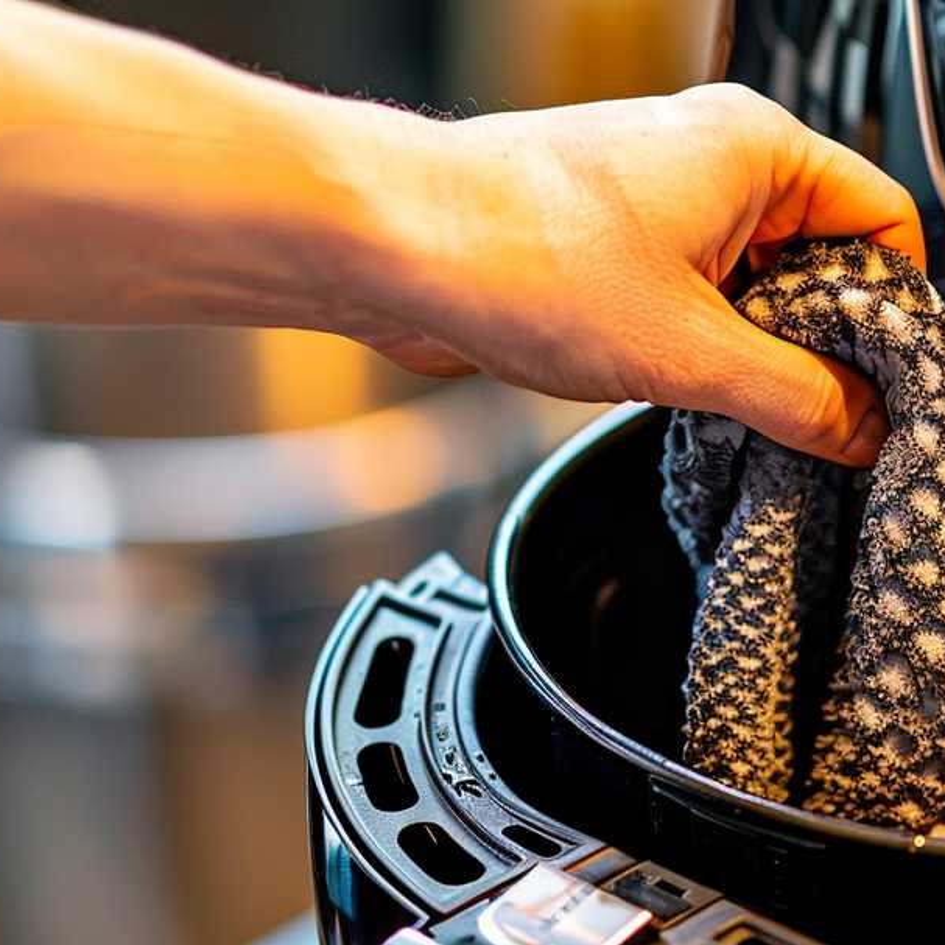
Point (x=83, y=162) closer than point (x=758, y=456)?
[a] No [b] Yes
[b] Yes
Could you check if the patterned cloth at pixel (x=908, y=600) is closer to the camera than 100cm?
[a] No [b] Yes
[b] Yes
So how far is the patterned cloth at pixel (x=908, y=600) from point (x=939, y=101)?
[a] 18cm [b] 12cm
[b] 12cm
Say the depth of point (x=903, y=410).
[a] 111cm [b] 66cm
[b] 66cm
